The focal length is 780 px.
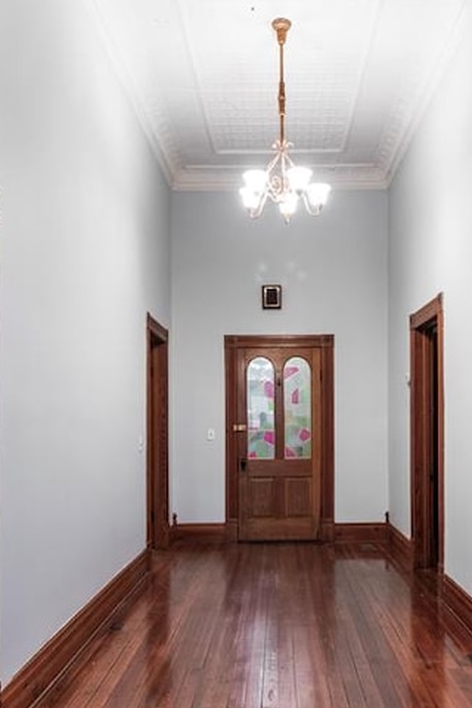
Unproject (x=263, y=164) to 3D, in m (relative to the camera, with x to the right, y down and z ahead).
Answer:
(0.29, -1.89, 8.11)

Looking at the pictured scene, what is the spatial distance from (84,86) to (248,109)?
2.38 meters

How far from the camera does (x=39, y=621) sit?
3583 mm

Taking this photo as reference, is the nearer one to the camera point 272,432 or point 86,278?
point 86,278

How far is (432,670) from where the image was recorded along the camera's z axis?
3.83 metres

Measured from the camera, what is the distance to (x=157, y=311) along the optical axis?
23.9 ft

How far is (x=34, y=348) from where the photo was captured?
12.1 feet

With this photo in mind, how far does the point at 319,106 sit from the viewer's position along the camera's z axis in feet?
22.2

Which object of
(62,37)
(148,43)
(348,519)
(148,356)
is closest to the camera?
(62,37)

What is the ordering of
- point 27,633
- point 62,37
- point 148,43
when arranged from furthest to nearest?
point 148,43 → point 62,37 → point 27,633

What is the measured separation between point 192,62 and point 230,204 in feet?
8.23

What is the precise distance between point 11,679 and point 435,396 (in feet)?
14.9

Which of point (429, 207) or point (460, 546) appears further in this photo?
point (429, 207)

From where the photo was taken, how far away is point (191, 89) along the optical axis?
6.40 m

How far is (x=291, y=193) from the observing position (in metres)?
5.90

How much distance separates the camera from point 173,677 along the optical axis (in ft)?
12.4

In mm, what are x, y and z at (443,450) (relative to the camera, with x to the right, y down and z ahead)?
(1505, 705, 5510)

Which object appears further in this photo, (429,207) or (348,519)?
(348,519)

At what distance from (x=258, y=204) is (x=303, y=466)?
3.20 metres

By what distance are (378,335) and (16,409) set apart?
538 centimetres

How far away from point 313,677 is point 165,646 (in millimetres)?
998

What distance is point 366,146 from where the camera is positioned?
25.1 feet

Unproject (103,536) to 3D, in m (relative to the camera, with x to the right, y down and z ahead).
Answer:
(-0.84, 1.17, 4.89)
